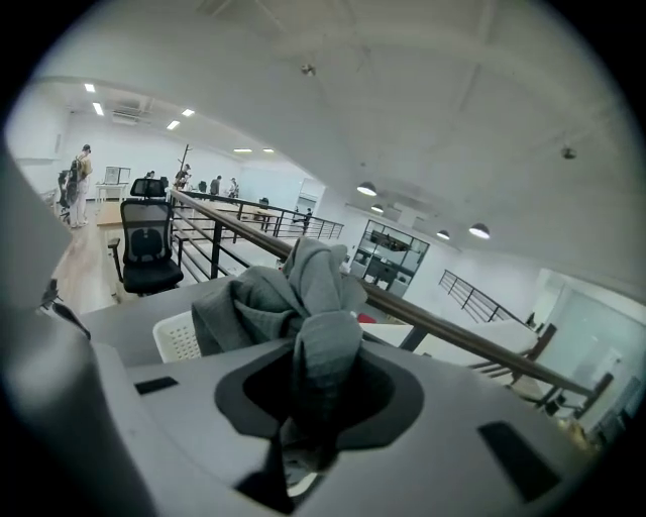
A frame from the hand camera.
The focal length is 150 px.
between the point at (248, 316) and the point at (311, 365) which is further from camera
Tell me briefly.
The point at (248, 316) is further away.
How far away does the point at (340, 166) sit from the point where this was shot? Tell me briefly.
Estimated at 3.86 m.
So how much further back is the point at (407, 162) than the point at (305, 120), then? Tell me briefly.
About 0.87 m further away.
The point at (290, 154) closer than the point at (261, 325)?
No
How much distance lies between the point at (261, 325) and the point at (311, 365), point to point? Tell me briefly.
The distance is about 0.05 m.
